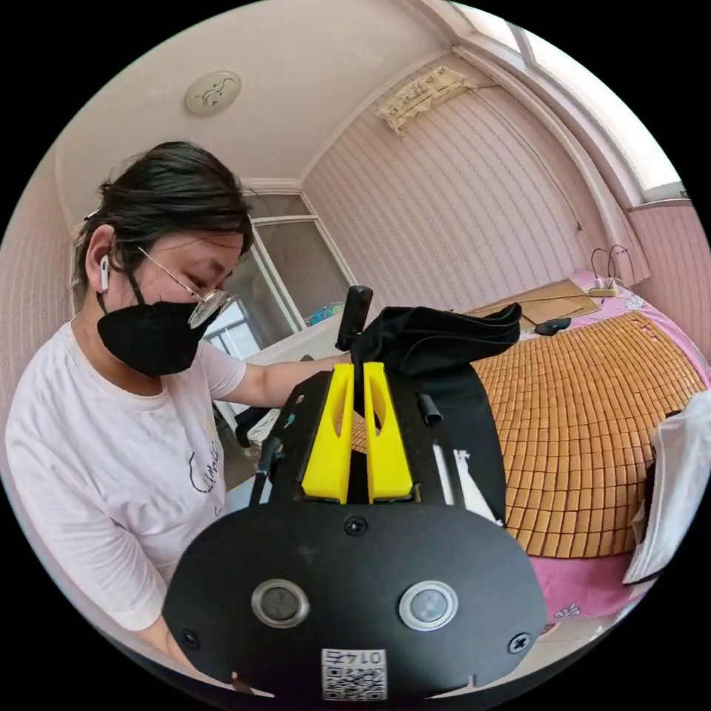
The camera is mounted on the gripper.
depth at pixel 460,256 (cm):
151
farther item, pixel 523,402 vs pixel 417,273:
pixel 417,273
measured depth of pixel 329,261 (cm):
219
greater camera distance (pixel 295,474, pixel 483,225):
pixel 483,225
camera-to-pixel 375,274 distance (cm):
207
measured distance pixel 375,274 to pixel 417,273 (cm):
47
